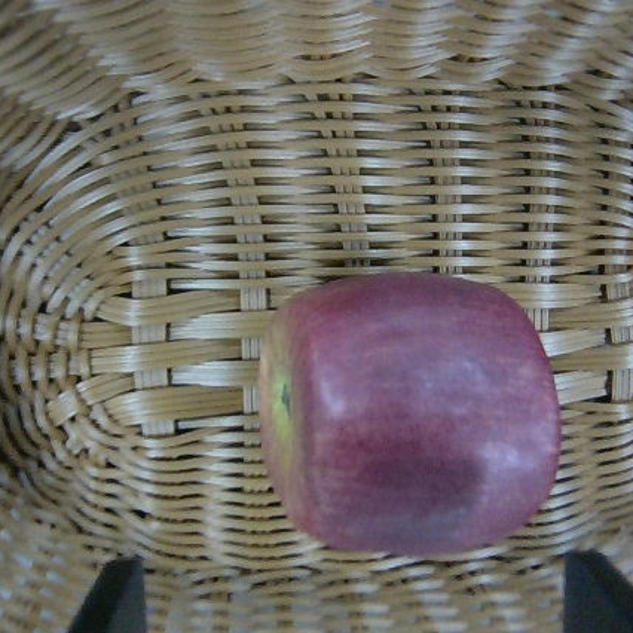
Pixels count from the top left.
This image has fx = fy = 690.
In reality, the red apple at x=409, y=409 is 8 cm wide.
